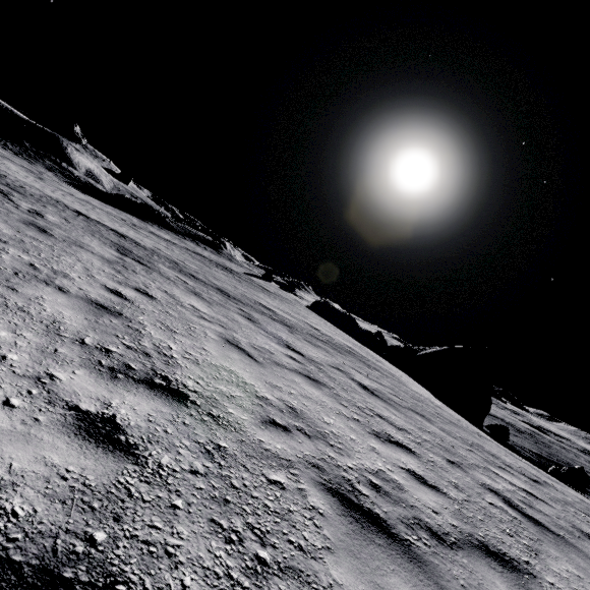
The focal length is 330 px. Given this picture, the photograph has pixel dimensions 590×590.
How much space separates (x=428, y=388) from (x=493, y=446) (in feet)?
52.6

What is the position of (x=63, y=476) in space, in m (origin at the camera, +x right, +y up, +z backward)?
(-1.32, -1.04, -1.88)

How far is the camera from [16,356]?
2757 millimetres

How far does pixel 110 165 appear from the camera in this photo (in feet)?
261

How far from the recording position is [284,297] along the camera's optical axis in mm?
30088

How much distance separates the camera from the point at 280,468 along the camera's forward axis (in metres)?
3.05

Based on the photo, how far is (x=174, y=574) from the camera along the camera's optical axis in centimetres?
164

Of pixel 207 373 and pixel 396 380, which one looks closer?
pixel 207 373

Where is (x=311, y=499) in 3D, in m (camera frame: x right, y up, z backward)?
(0.15, -1.80, -2.81)

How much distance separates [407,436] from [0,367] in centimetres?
616

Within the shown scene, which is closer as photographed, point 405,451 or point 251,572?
point 251,572

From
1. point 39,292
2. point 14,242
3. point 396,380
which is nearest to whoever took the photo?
point 39,292

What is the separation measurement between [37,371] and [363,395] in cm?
668

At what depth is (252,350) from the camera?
6.90m

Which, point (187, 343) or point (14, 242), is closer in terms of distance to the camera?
point (187, 343)

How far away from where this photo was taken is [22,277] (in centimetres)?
450

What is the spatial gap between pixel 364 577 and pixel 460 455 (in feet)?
18.6

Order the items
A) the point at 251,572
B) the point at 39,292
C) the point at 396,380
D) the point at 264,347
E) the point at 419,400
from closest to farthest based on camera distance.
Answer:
the point at 251,572 < the point at 39,292 < the point at 264,347 < the point at 419,400 < the point at 396,380

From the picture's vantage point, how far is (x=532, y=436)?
57857mm

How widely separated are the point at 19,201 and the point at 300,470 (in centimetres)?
1190

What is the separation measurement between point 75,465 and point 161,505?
0.57 metres

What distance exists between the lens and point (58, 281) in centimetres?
505

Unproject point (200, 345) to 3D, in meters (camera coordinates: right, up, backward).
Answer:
(-1.56, -0.86, -5.47)
